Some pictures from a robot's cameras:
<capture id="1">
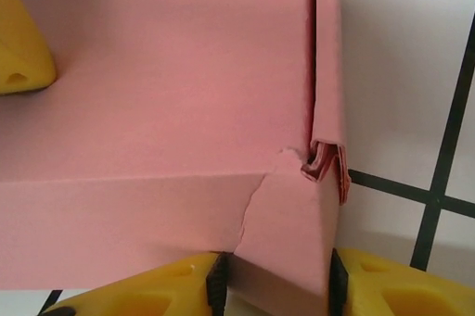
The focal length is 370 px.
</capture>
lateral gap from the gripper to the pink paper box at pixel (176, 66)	Left 2.4 cm.
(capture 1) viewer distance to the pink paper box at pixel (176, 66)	9.0 cm.
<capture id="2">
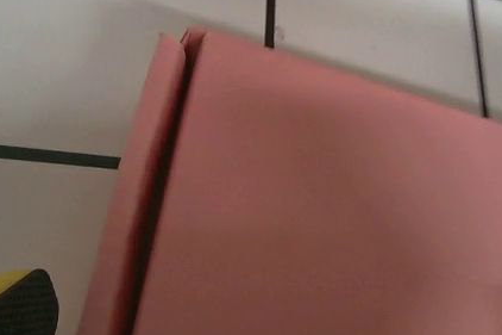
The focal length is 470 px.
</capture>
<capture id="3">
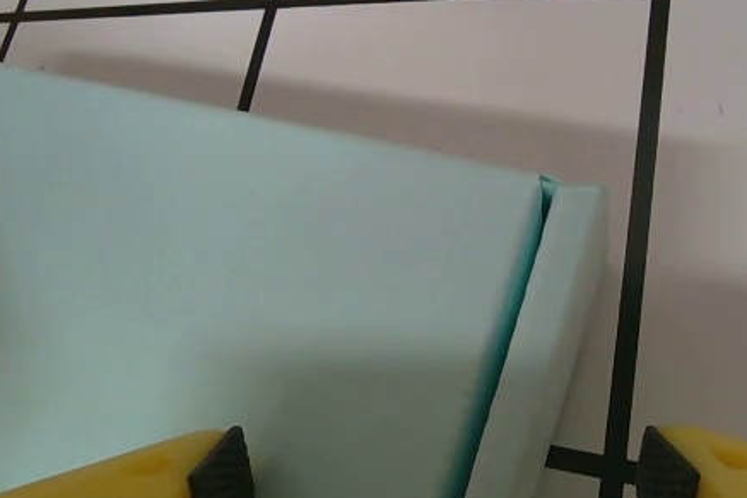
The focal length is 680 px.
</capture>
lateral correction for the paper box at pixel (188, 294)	Left 4.0 cm.
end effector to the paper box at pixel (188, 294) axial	2.3 cm.
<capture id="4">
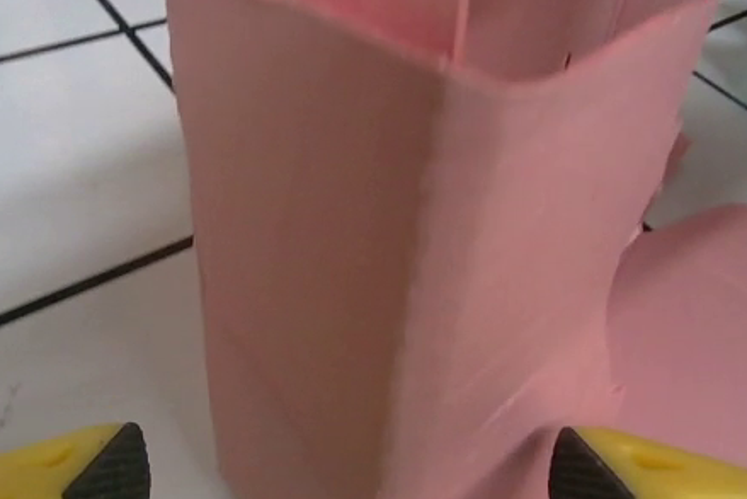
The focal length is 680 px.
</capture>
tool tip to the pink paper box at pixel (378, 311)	3.8 cm.
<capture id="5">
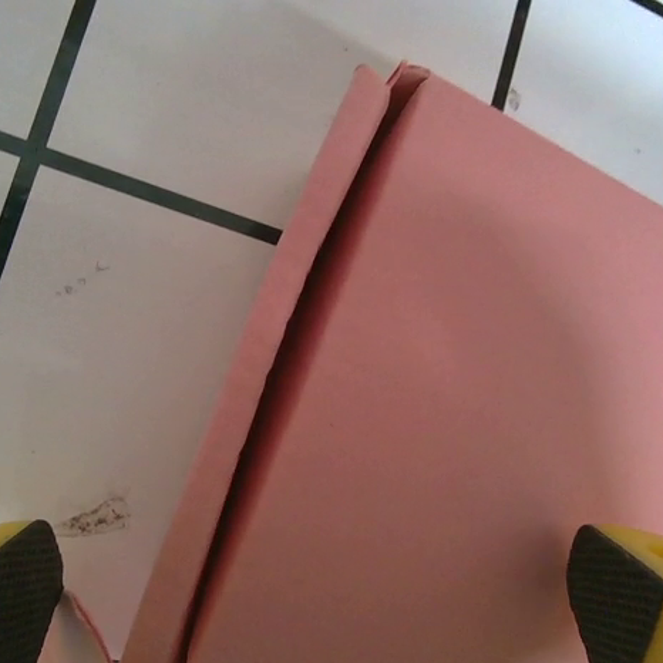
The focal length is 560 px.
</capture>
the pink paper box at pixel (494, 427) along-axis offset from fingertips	0.8 cm.
